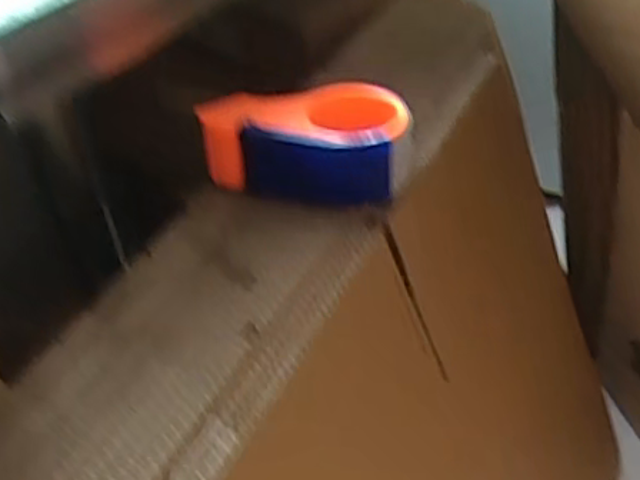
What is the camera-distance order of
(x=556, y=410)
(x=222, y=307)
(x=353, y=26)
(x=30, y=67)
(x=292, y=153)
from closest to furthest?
(x=30, y=67)
(x=222, y=307)
(x=292, y=153)
(x=353, y=26)
(x=556, y=410)

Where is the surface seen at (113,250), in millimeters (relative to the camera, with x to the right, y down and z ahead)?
(-166, 9, 654)

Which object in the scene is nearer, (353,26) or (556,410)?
(353,26)

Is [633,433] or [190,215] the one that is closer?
[190,215]

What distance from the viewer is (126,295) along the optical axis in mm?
542

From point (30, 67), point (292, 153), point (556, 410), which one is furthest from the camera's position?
point (556, 410)

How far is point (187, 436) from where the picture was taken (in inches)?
17.88

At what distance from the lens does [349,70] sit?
0.951m

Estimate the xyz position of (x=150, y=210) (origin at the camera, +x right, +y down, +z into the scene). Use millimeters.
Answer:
(-241, -42, 1155)

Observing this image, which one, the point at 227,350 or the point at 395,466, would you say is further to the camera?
the point at 395,466

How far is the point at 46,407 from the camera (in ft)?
1.547

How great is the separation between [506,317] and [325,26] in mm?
383

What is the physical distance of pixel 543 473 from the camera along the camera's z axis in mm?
993

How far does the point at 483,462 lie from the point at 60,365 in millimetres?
618

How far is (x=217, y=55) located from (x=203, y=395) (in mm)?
521

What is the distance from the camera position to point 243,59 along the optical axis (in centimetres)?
90.5

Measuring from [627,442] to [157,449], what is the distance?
731mm

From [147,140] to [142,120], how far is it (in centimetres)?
3.5

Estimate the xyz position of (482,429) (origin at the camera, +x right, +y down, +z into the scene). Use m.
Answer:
(0.193, 0.226, 0.947)

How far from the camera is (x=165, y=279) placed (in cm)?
54.5

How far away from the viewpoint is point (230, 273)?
548 mm

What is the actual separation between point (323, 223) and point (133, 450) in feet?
0.709

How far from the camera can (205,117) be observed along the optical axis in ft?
1.925
